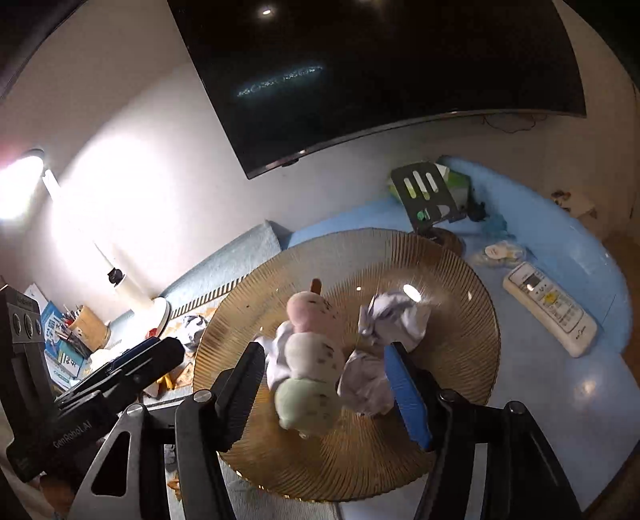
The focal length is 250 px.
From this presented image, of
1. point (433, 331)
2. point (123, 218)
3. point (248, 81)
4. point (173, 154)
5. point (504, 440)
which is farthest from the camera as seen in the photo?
point (123, 218)

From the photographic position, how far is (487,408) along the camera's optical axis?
0.067 m

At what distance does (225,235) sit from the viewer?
1.513 ft

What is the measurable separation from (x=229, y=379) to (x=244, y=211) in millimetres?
414

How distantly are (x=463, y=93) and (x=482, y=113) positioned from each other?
0.058 m

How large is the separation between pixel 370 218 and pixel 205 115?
13.99 inches

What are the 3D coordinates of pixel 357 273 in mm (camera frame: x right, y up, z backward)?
(39, 11, -278)

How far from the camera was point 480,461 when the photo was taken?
0.128 meters

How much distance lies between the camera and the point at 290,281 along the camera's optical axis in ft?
0.964

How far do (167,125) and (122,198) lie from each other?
178mm

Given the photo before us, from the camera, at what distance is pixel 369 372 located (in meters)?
0.172

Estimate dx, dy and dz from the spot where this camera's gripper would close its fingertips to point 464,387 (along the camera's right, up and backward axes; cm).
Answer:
(9.6, -3.5, -1.0)

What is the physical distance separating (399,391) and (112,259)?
0.629 metres

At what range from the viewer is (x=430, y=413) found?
0.066 metres

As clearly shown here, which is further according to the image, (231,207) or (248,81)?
(231,207)

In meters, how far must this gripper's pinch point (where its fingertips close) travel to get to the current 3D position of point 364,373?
0.060

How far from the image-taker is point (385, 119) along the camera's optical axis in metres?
0.285

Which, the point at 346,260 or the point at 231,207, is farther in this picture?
the point at 231,207

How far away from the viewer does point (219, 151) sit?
0.362 metres

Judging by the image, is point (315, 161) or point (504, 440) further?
point (315, 161)

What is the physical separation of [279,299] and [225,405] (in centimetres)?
22.3

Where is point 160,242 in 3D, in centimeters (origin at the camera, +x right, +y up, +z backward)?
(-34.3, 8.7, -43.3)

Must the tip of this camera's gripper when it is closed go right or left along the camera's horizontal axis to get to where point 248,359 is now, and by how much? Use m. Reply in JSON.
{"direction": "left", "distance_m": 0.033}

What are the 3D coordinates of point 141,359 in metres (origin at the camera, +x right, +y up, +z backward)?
(-0.105, -0.044, -0.110)

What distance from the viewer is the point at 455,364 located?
6.41 inches

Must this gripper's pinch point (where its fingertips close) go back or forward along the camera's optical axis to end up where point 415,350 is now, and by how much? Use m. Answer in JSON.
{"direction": "forward", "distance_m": 0.072}

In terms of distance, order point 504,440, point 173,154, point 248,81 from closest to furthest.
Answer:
point 504,440, point 248,81, point 173,154
